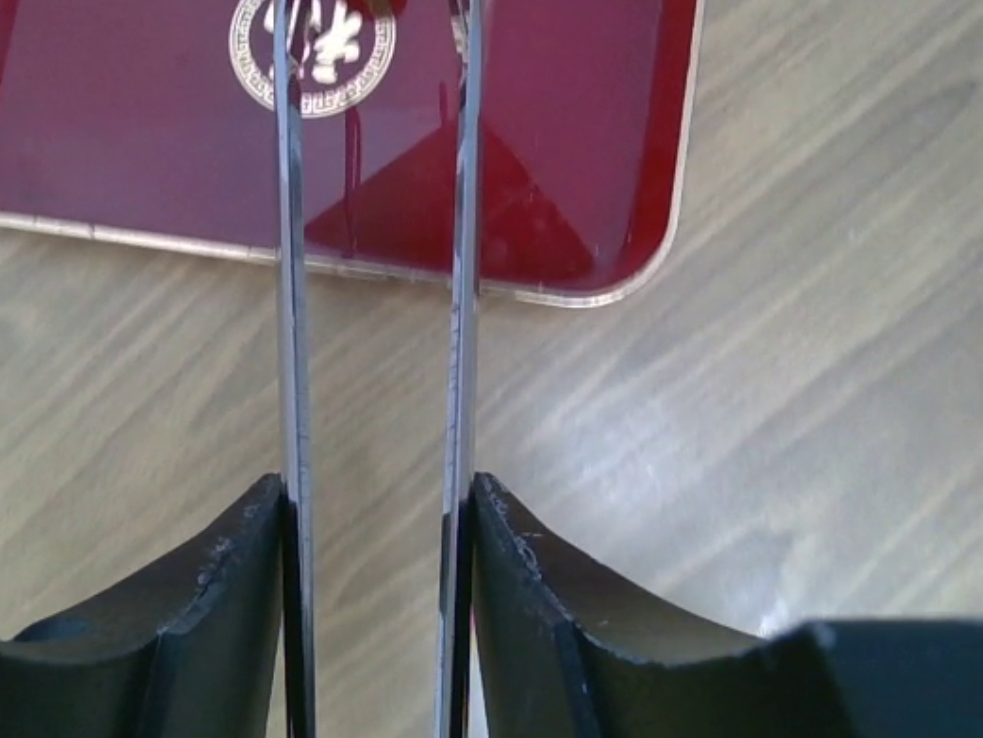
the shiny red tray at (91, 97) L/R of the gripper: left
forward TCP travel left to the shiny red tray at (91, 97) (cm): 14
